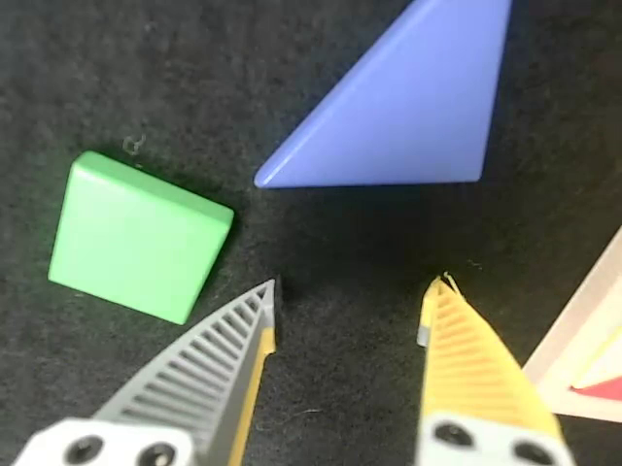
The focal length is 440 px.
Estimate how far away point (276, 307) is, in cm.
11.0
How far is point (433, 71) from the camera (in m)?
0.081
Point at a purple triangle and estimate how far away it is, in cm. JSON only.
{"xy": [408, 106], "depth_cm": 8.5}
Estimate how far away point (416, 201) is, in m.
0.105
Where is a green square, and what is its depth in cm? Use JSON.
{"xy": [136, 234], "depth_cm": 10.2}
